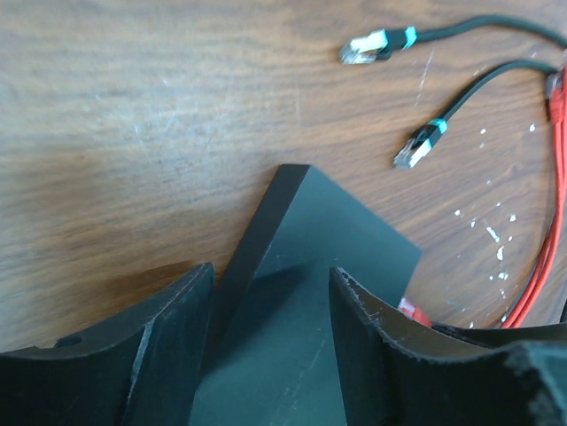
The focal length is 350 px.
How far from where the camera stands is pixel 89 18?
12.3 cm

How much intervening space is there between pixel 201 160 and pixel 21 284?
0.266ft

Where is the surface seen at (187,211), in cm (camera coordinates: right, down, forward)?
(-4.5, -0.2, 15.2)

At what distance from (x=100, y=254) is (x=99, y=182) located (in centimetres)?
2.8

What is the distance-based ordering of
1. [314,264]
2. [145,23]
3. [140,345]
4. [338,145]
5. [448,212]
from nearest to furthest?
[140,345]
[145,23]
[314,264]
[338,145]
[448,212]

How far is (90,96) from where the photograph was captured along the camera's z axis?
12.6cm

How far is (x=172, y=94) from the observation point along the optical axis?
14.2 cm

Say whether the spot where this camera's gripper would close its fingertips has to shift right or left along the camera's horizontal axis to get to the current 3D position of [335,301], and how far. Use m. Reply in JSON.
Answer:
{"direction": "right", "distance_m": 0.025}

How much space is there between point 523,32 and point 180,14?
284 mm

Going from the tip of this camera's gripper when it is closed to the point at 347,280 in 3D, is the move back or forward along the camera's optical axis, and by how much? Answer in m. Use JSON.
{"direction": "back", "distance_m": 0.026}

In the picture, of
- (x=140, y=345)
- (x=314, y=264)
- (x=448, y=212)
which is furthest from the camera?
(x=448, y=212)

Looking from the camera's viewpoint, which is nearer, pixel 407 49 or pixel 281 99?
pixel 281 99

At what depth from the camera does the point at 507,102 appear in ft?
0.93

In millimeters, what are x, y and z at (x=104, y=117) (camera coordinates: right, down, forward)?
(-70, -37, 130)

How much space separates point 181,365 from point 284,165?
10.2cm

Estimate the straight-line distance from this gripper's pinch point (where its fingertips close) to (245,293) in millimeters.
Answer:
13

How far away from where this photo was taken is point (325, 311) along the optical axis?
0.17m

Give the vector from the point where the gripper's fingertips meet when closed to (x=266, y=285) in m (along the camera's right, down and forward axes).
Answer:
(-0.002, 0.006, 0.002)

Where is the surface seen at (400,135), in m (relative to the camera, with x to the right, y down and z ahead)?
(0.070, -0.051, 0.218)

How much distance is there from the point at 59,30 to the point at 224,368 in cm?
14.2

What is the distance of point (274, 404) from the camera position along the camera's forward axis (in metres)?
0.16

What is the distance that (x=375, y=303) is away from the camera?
10.0 centimetres

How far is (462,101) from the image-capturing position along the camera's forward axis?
0.24 m

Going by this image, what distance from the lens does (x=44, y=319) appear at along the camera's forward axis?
12.8cm

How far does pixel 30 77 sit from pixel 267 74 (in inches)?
3.68

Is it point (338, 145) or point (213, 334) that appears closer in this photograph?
point (213, 334)
